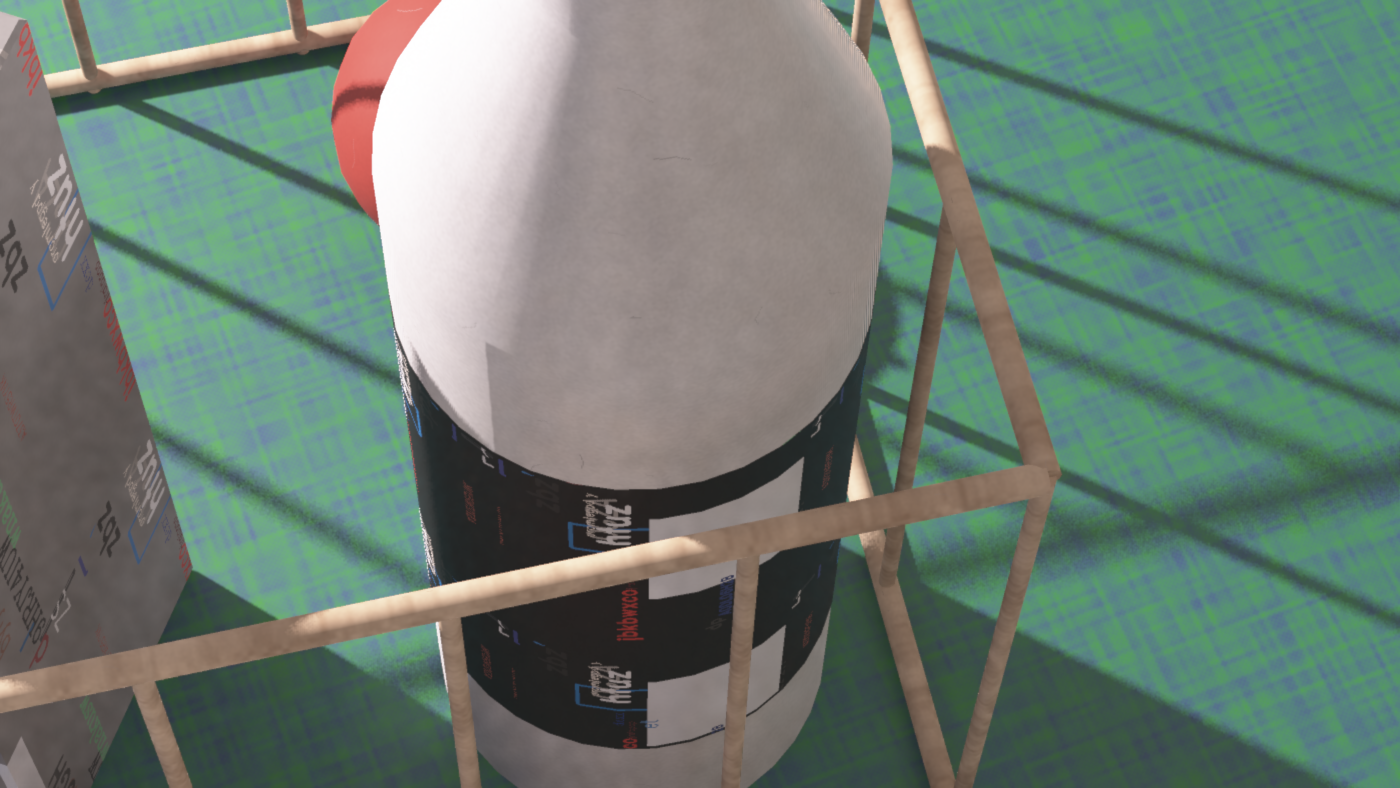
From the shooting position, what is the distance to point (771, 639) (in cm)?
55.6

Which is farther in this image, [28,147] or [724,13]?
[28,147]

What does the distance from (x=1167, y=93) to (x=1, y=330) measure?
295 mm

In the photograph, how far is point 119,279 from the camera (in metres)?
0.67

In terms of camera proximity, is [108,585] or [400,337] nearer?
[400,337]

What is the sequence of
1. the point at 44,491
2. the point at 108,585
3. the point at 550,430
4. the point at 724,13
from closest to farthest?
1. the point at 724,13
2. the point at 550,430
3. the point at 44,491
4. the point at 108,585

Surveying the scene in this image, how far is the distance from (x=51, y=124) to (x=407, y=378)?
6.7 centimetres

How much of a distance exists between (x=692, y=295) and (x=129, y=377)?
15.5 cm

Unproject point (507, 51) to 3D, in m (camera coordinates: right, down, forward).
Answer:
(-0.026, -0.045, 0.423)

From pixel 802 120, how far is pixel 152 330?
25.9cm

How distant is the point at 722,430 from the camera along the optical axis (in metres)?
0.47

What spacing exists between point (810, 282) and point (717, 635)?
0.11 meters

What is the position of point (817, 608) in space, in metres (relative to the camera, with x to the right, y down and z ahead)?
(0.021, 0.038, 0.570)

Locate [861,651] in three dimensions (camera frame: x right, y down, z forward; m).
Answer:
(0.032, 0.051, 0.631)

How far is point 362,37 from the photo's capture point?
0.64 meters

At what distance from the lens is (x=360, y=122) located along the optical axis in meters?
0.63

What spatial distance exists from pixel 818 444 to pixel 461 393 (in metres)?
0.06

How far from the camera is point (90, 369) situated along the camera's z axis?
21.16 inches

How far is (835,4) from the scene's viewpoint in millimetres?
701

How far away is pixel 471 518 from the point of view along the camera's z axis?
0.51 metres

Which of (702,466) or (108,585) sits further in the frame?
(108,585)

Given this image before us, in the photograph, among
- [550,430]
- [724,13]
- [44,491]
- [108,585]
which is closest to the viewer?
[724,13]

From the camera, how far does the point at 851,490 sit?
642 mm
